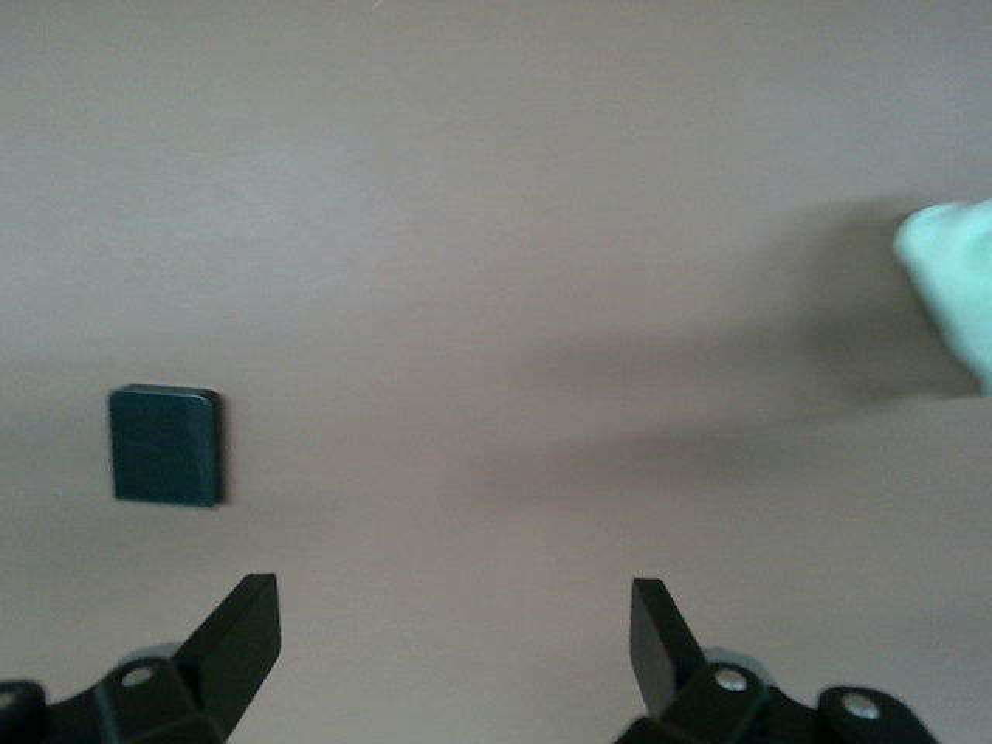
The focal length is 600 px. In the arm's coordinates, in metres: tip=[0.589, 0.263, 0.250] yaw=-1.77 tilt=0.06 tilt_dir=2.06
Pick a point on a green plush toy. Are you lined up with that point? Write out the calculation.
Green plush toy: pixel (946, 241)
Going straight down, the gripper lands at: (498, 403)
Error right in the picture ≈ 0.262 m
Error up in the picture ≈ 0.104 m
Picture right, in the arm's axes = (cos(yaw), sin(yaw)) = (cos(-1.77), sin(-1.77)) = (-0.198, -0.980)
Picture up, in the arm's axes = (-sin(yaw), cos(yaw)) = (0.980, -0.198)
Move = error right × picture right + error up × picture up = 0.262 × (-0.198, -0.980) + 0.104 × (0.980, -0.198) = (0.050, -0.277) m
New position = tip + move = (0.589, 0.263) + (0.050, -0.277) = (0.639, -0.014) m
Distance to move = √(0.050² + (-0.277)²) = 0.281 m
Lined up (within 0.02 m)? 0.281 ≥ 0.02, so no
